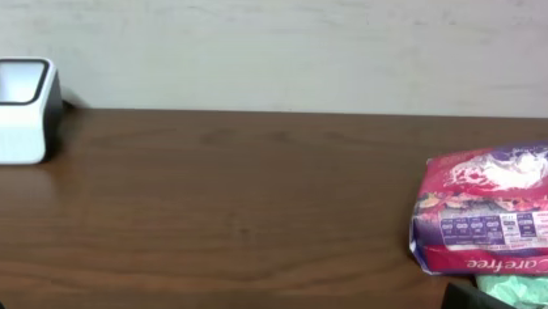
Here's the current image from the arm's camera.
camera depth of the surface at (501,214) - 318 mm
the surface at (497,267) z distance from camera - 325 mm
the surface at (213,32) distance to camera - 548 mm
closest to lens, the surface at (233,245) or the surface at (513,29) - the surface at (233,245)
